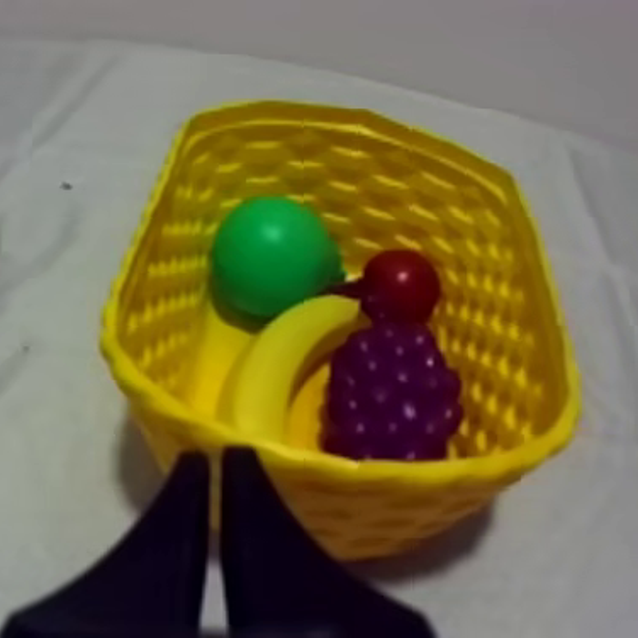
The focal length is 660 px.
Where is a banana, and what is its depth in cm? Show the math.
Position in the image: (296, 341)
Endpoints: (255, 336), (309, 374)
Size in pixels = sqrt((309 - 255)^2 + (374 - 336)^2) = 66 px
Real size: about 3.4 cm
Distance = focal length * real size / size in pixels = 660 * 3.4 / 66 = 34.0 cm
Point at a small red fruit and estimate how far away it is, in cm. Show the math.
Position in the image: (397, 277)
Endpoints: (362, 286), (440, 286)
Size in pixels = 440 - 362 = 78 px
Real size: about 4.5 cm
Distance = focal length * real size / size in pixels = 660 * 4.5 / 78 = 38.1 cm
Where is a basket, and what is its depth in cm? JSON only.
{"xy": [402, 190], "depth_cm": 36.7}
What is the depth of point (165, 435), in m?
0.216
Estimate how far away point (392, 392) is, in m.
0.293
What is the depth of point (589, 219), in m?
0.493
